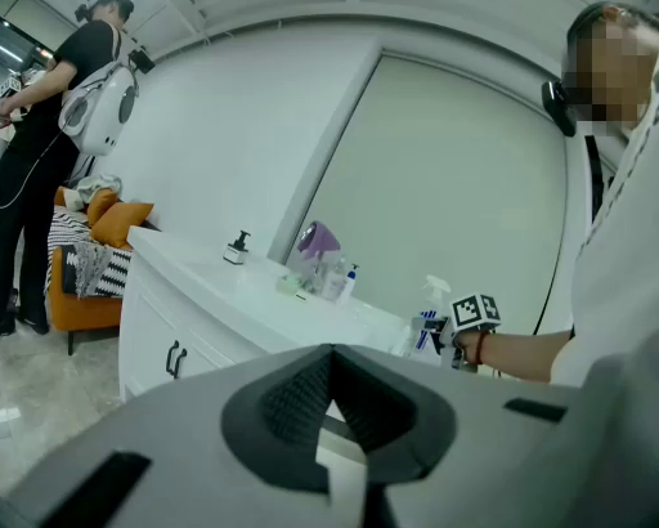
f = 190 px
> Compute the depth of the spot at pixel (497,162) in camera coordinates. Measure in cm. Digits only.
84.2
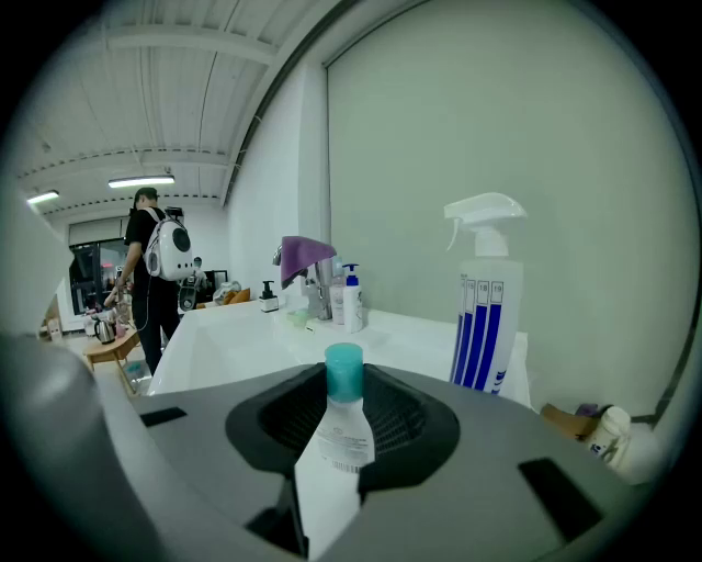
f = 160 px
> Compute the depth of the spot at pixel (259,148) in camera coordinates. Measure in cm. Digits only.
124.5
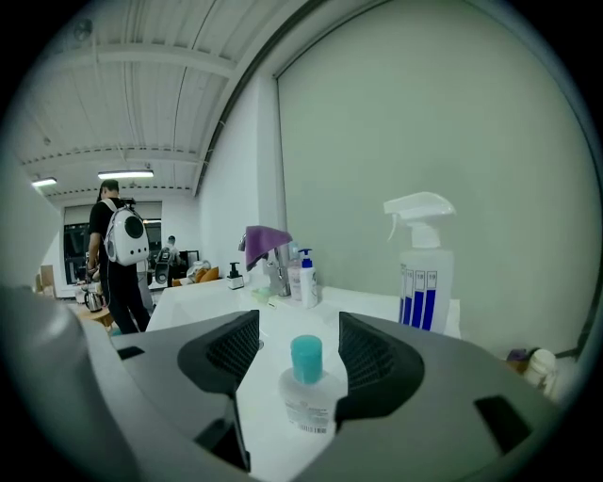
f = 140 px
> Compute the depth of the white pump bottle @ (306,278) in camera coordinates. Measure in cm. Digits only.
39.2
